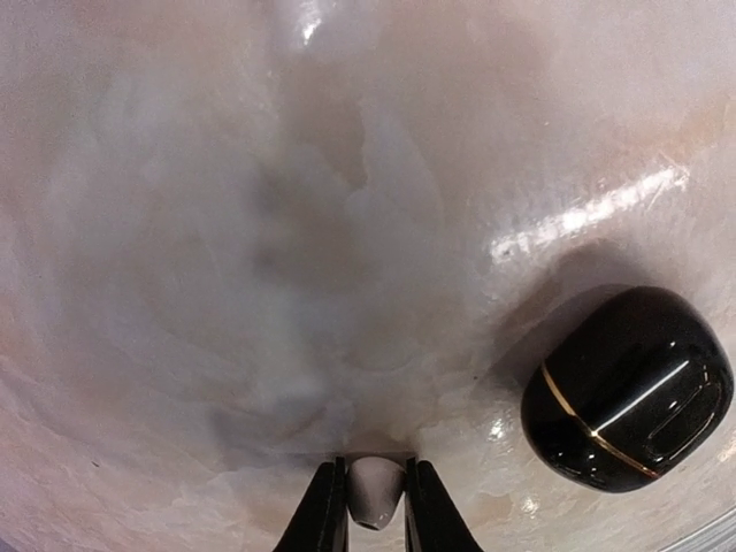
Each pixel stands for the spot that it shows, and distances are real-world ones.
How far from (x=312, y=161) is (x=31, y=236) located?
0.215ft

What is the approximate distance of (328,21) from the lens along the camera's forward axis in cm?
5.2

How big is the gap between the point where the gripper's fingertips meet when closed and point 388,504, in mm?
9

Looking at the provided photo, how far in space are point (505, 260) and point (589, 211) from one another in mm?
18

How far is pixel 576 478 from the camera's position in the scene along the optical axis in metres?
0.069

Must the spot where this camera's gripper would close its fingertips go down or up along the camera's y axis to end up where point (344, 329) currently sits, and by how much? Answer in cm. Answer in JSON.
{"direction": "up", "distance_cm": 4.1}

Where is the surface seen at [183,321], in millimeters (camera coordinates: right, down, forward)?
(-38, 9, 76)

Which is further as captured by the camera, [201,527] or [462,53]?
[201,527]

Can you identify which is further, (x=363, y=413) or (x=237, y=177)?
(x=363, y=413)

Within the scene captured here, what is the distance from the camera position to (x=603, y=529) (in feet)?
0.415

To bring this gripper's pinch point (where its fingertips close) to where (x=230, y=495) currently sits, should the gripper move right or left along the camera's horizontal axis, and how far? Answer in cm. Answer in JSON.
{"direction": "left", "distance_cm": 4.3}

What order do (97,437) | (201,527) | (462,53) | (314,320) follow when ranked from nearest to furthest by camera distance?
(462,53), (314,320), (97,437), (201,527)

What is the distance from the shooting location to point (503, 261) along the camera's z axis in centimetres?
7.0

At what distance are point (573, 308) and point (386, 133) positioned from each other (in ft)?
0.165

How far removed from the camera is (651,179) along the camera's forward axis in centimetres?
6.2

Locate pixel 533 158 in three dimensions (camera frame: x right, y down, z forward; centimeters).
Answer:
(2.7, -2.0, 6.1)

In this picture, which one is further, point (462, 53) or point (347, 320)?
point (347, 320)

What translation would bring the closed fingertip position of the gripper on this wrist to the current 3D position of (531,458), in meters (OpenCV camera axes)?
(0.043, -0.001, 0.003)

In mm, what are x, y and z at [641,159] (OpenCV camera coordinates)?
(49, -21, 60)

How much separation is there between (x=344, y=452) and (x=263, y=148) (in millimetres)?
73

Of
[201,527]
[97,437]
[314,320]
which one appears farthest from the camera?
[201,527]

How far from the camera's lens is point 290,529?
2.53 inches

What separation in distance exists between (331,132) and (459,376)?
5.5 centimetres

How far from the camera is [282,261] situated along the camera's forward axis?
0.070m

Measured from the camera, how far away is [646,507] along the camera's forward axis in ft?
0.398

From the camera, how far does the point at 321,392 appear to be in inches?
3.34

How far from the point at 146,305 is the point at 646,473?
0.370 feet
